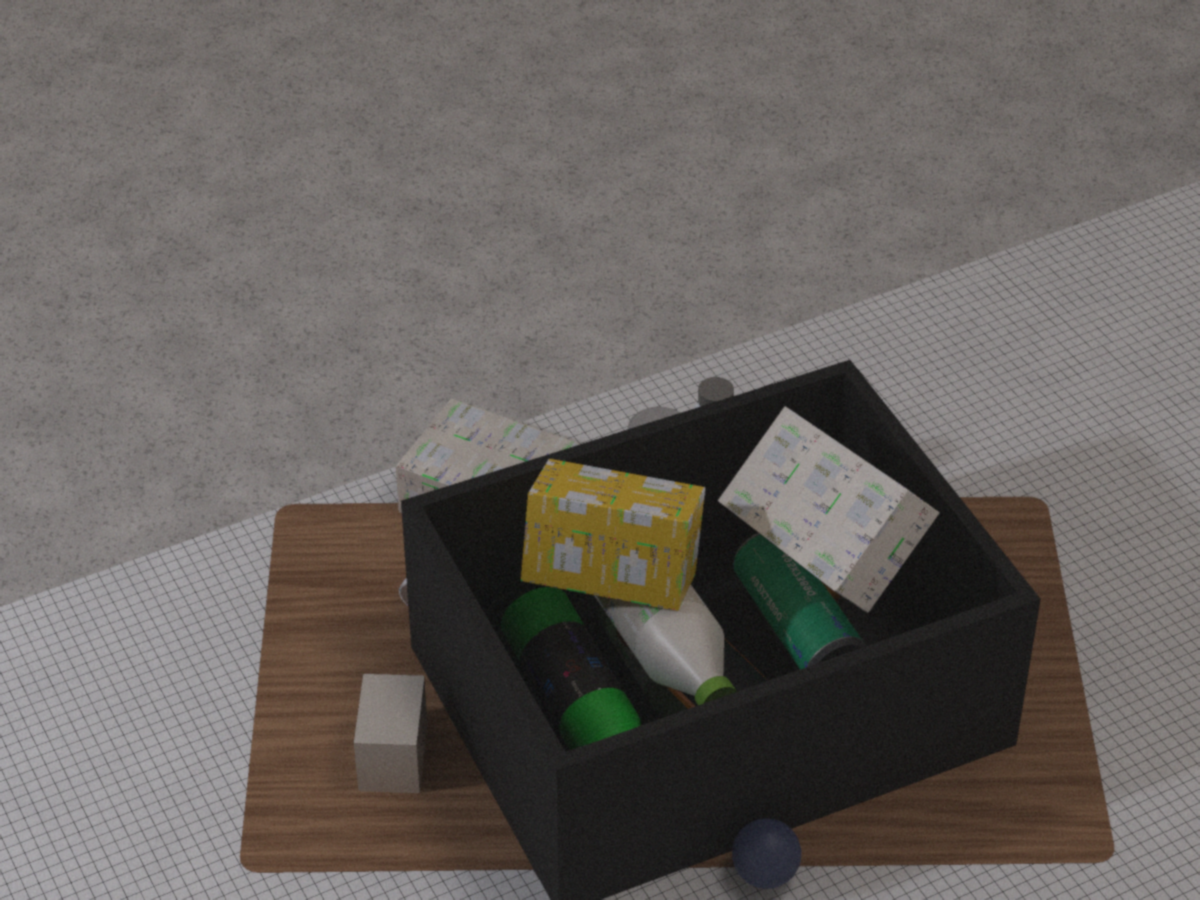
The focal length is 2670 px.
Is the can at <794, 603> or the surface at <462, 395> the nearer one?
The can at <794, 603>.
Is the surface at <876, 73> or the ball at <766, 853> the nearer one?
The ball at <766, 853>.
Is the surface at <1143, 336> or the box at <828, 509> the nearer one?
The box at <828, 509>.
Give an estimate of the distance between the can at <794, 603> and the block at <391, 733>. In m, please.
0.33 m.
Any idea how far the ball at <766, 853> is from the box at <828, 509>, in m?
0.27 m.
How far off is the surface at <462, 395> from the surface at <381, 782>, in m?
1.38 m.
Work out how far the surface at <876, 73> is from the surface at <672, 633>. In m, please.
2.05 m.
From where this photo was taken, how far away is the block at <391, 733>, in m?
2.06 m.
